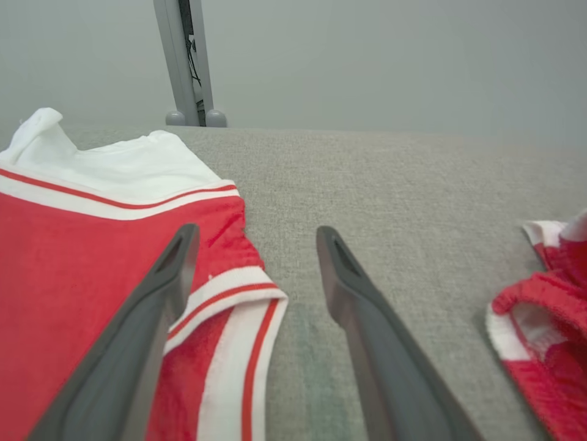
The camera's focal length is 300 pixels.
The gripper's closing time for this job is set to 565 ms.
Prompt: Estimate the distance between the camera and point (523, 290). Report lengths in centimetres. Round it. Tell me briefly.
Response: Around 12cm.

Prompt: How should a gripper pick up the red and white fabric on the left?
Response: Pinch a raised fold or edge gently and lift it slowly.

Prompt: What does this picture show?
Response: Two dark gripper fingers reach over a grey surface with red and white fabric items lying on the left and right, in front of a pale wall.

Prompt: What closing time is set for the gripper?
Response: 565 ms

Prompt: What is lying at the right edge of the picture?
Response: It is a crumpled piece of red and white fabric.

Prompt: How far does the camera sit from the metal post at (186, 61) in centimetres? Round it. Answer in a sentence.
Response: It's about 49cm away.

